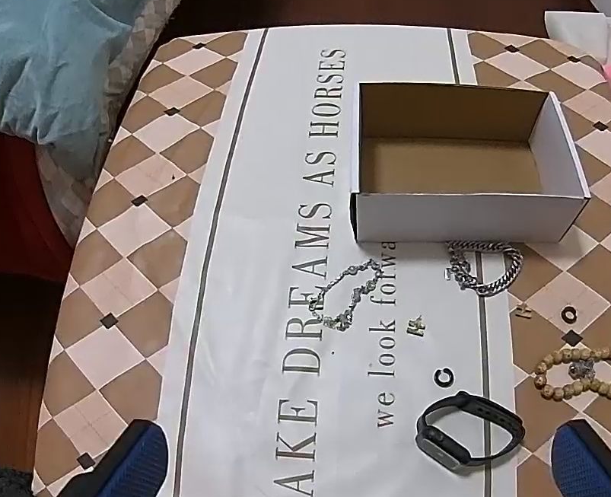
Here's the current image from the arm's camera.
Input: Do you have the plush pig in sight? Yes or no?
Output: No.
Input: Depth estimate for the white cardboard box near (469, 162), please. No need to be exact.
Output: 0.42 metres.
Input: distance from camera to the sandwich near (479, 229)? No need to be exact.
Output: Not in this picture.
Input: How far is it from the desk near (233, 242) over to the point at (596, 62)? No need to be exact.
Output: 0.50 metres.
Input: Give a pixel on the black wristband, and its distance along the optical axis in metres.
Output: (469, 428), 0.30 metres
